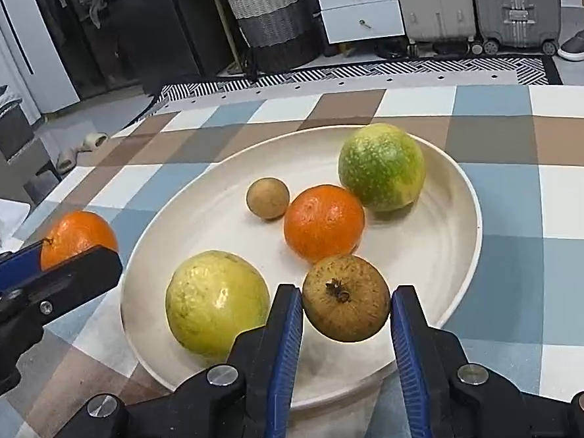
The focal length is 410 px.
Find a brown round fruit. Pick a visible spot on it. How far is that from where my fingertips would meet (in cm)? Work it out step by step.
Where the fingertips would meet: at (348, 311), depth ≈ 12.9 cm
Brown round fruit: at (345, 293), depth ≈ 12.3 cm
Forward = object depth − fingertip depth = 12.3 − 12.9 = -0.6 cm
Right of the fingertips ≈ -0.1 cm
Down from the fingertips ≈ -0.8 cm
Distance = √(forward² + right² + down²) = √((-0.6)² + (-0.1)² + (-0.8)²) = 1.0 cm
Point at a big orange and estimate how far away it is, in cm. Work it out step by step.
Pixel: (324, 216)
Opposite edges: (284, 232), (363, 211)
Span in the image = √((363 − 284)² + (232 − 211)²) = 82 px
True span ≈ 4.4 cm
Distance = focal length × true span / span in the image = 410 × 4.4 / 82 = 22.0 cm
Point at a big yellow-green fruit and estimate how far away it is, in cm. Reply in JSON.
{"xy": [218, 299], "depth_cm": 16.2}
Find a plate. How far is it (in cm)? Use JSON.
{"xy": [430, 249], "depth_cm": 21.5}
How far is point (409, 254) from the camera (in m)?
0.218
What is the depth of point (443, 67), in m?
1.571
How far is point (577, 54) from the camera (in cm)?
139.2
